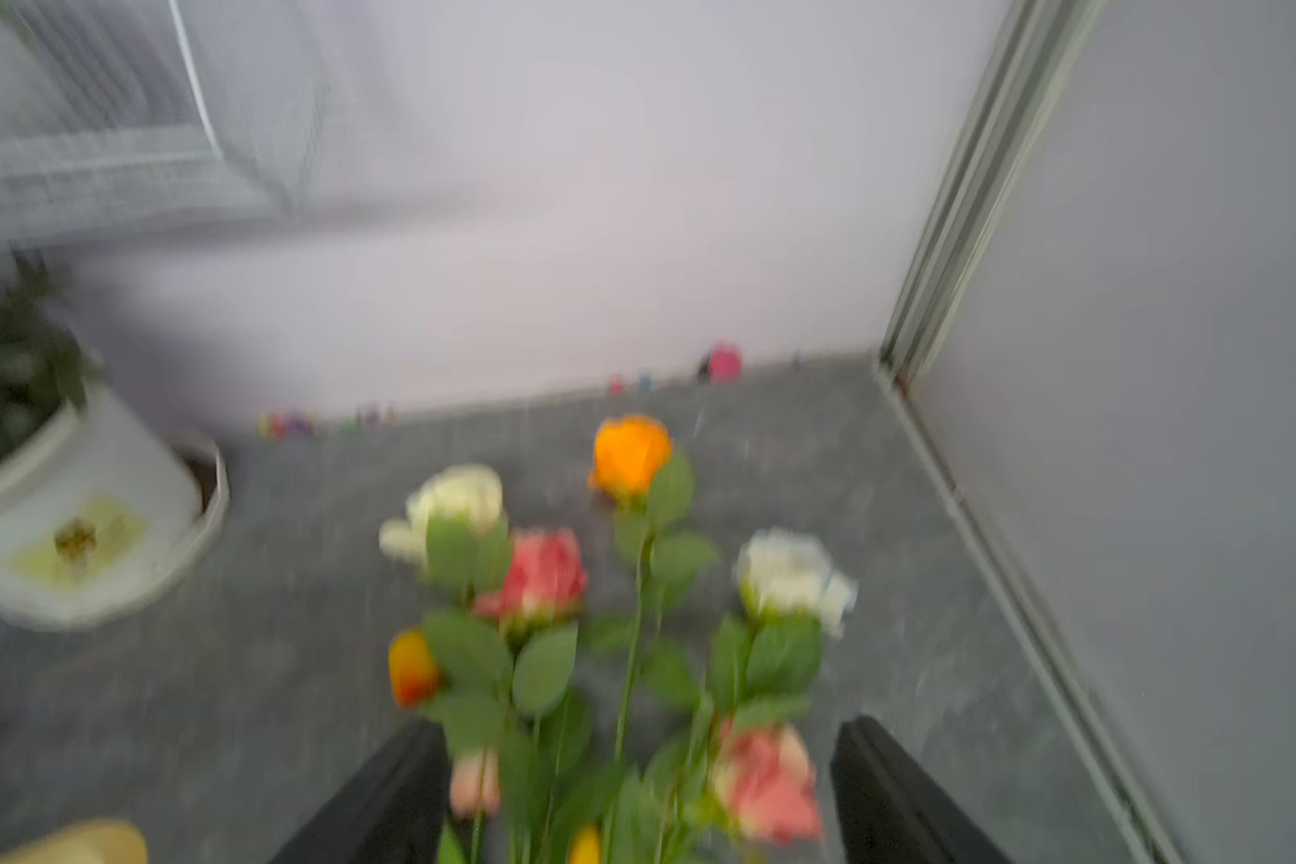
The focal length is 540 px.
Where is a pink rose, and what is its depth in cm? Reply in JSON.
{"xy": [763, 774], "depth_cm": 29.4}
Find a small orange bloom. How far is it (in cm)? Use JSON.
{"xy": [414, 670], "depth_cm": 35.7}
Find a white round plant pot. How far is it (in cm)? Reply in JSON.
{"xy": [64, 539], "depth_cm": 36.2}
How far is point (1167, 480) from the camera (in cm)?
31.9
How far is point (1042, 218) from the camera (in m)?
0.389
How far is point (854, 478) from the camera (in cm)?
46.4
